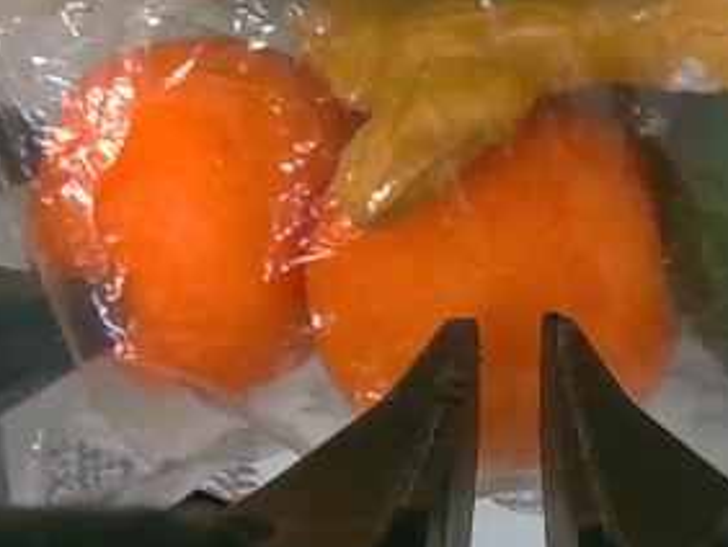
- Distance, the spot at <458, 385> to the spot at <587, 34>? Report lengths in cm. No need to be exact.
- 7 centimetres
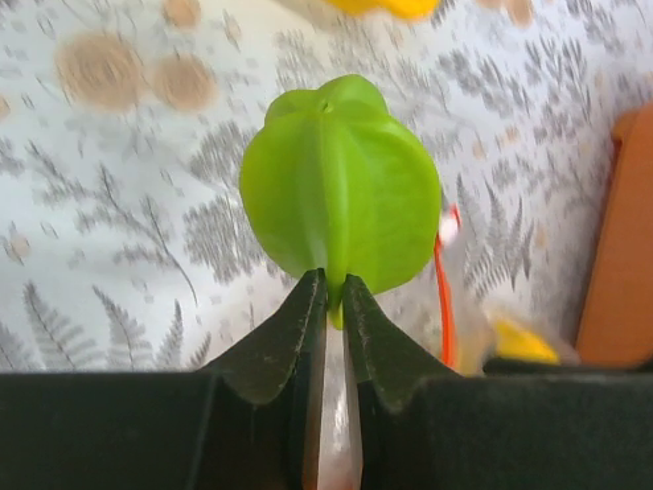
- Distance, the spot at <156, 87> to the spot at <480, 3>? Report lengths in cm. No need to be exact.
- 25 centimetres
